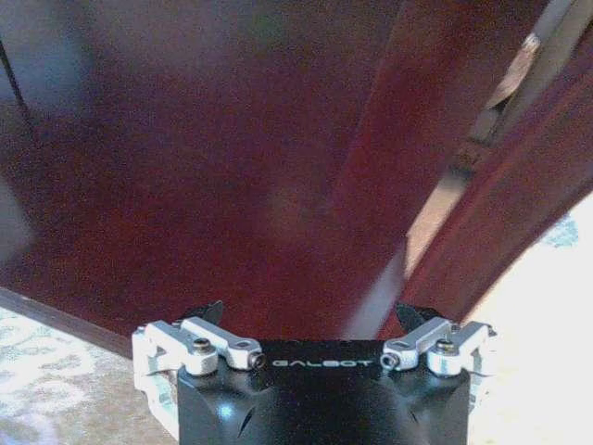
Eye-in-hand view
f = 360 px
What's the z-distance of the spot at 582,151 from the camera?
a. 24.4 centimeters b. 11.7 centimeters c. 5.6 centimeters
a. 24.4 centimeters
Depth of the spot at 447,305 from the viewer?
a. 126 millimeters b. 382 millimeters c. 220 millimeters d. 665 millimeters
b. 382 millimeters
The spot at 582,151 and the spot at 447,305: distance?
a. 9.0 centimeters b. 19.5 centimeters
b. 19.5 centimeters
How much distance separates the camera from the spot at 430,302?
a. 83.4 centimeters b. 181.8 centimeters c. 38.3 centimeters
c. 38.3 centimeters
